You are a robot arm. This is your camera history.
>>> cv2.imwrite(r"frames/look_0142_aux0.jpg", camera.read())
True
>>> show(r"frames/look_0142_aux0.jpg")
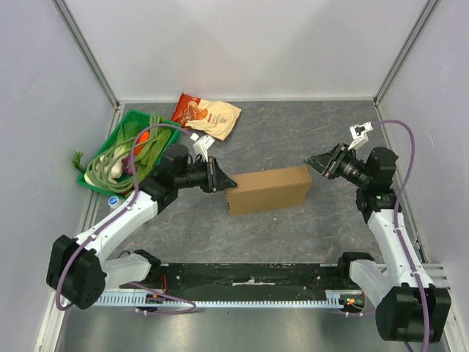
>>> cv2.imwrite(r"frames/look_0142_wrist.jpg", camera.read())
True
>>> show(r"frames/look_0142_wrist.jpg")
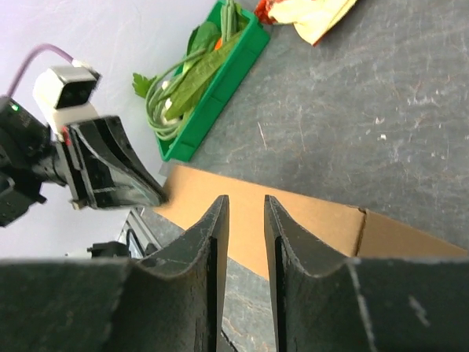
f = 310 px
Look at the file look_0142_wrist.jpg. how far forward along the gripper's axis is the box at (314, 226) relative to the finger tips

Around 0.8 cm.

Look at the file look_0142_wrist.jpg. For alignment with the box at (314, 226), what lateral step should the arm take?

Right by 4.2 cm.

